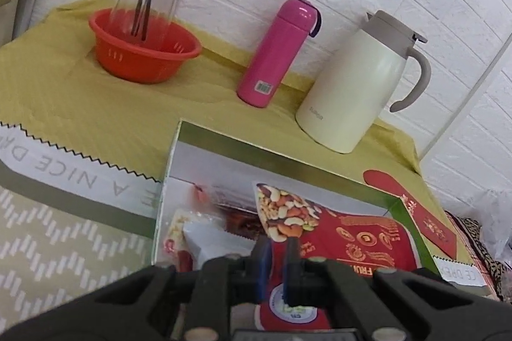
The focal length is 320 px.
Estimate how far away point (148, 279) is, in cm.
8.3
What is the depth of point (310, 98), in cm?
56.7
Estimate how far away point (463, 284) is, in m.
0.448
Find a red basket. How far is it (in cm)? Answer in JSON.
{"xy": [128, 61], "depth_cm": 36.6}
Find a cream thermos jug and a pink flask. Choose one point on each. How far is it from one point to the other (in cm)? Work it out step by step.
Cream thermos jug: pixel (354, 86), depth ≈ 52.0 cm
Pink flask: pixel (297, 16), depth ≈ 47.0 cm
Gap in the image plane ≈ 14.1 cm
Depth gap = 52.0 − 47.0 = 5.0 cm
Straight-line distance = √(gap in the image plane² + depth gap²) = √(14.1² + 5.0²) = 15.0 cm
